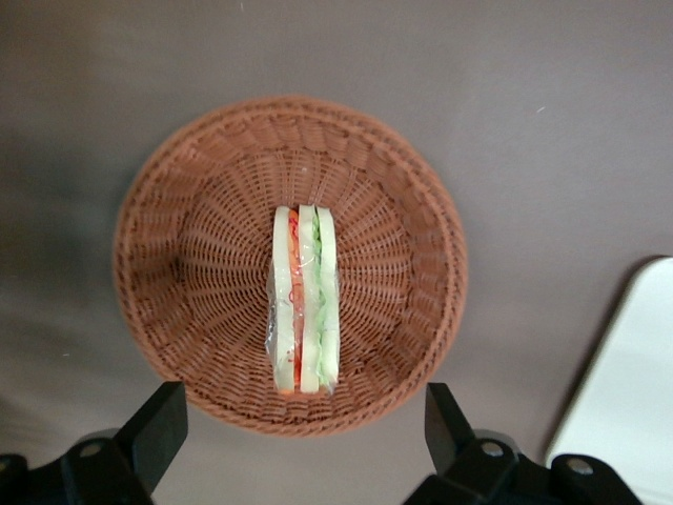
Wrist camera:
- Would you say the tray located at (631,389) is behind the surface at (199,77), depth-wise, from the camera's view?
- yes
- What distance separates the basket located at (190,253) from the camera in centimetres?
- 37.4 cm
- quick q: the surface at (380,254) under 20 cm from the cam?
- no
